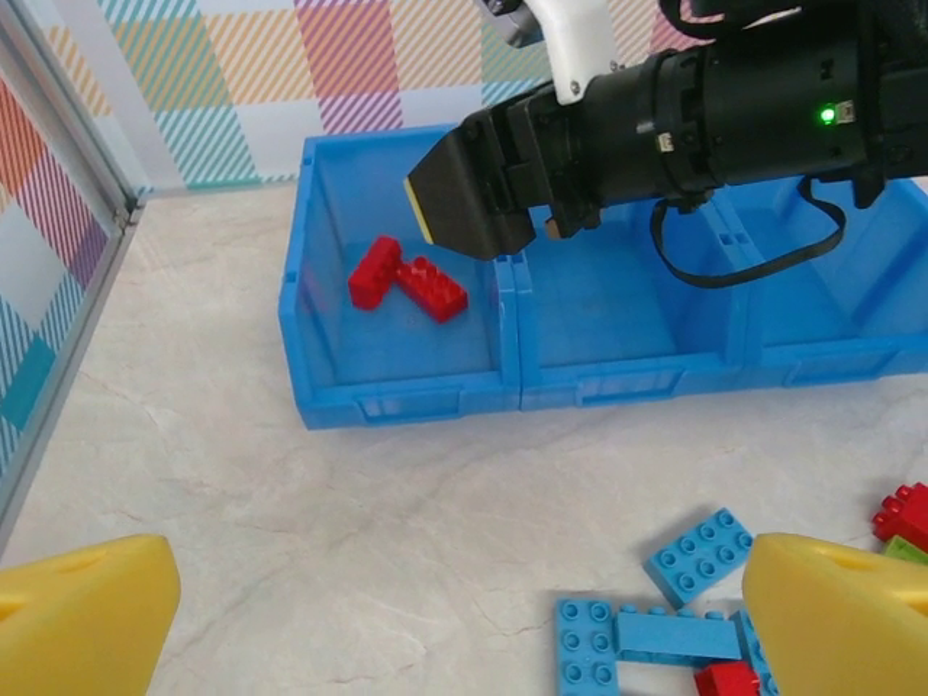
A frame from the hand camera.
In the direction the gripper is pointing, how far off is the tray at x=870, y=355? 283 mm.
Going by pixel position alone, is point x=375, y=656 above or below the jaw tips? Below.
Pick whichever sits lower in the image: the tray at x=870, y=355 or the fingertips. The fingertips.
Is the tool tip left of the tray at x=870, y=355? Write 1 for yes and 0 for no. 1
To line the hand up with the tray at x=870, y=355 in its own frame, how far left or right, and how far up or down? Right 290 mm / down 104 mm.
